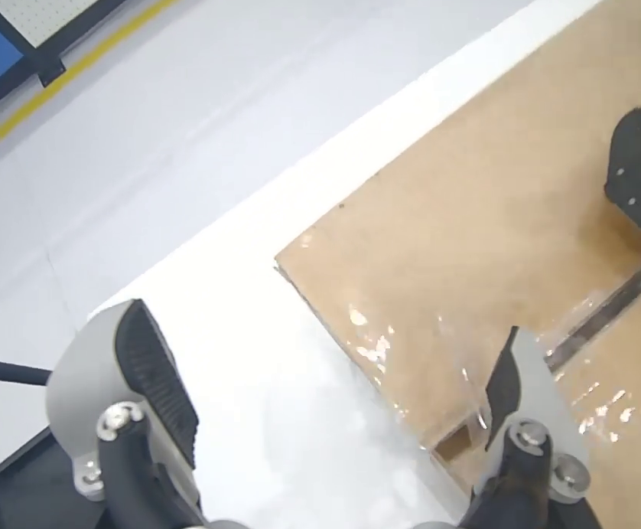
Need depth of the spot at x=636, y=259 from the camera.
14.1 centimeters
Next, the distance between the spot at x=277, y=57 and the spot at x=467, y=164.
153.5 centimeters
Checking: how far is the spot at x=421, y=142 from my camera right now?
19.4 centimeters
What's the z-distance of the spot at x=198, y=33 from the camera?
168.5 centimeters
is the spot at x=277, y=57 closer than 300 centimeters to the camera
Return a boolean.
True
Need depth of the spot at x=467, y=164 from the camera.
18.1 centimeters
